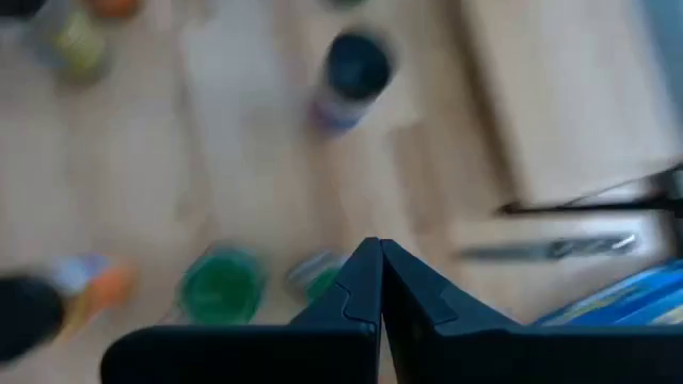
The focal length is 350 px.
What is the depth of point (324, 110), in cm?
24.9
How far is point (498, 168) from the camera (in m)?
0.359
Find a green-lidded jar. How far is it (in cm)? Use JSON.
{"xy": [224, 281], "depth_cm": 18.8}
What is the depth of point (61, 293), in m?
0.184
